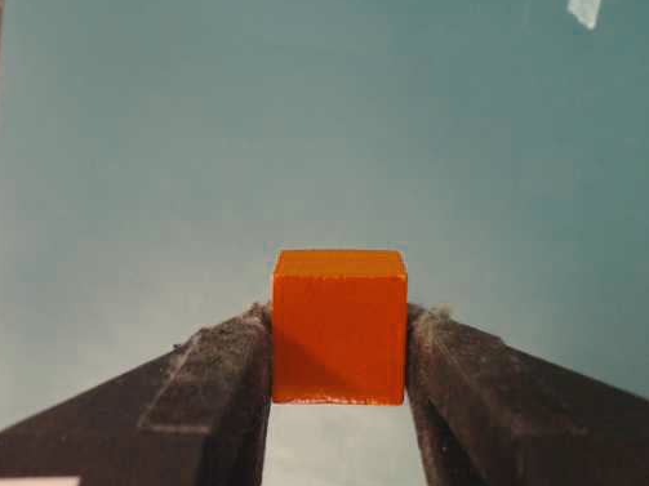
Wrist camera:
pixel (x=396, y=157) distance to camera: 350mm.
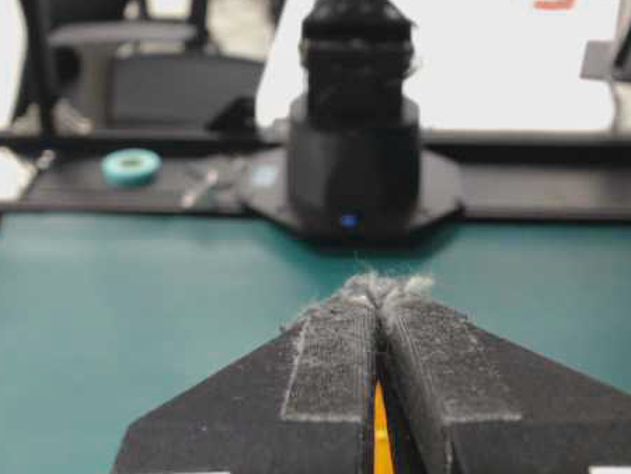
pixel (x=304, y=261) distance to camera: 722mm.
